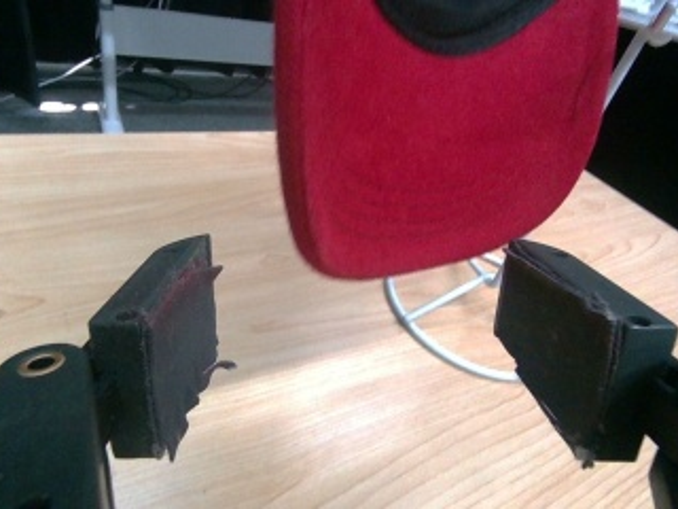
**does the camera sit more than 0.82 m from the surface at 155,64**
Yes

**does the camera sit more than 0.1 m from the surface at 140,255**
Yes

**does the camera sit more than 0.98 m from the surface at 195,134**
No

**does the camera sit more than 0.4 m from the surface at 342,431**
No

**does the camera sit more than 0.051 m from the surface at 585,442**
Yes

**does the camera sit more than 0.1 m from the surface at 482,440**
Yes

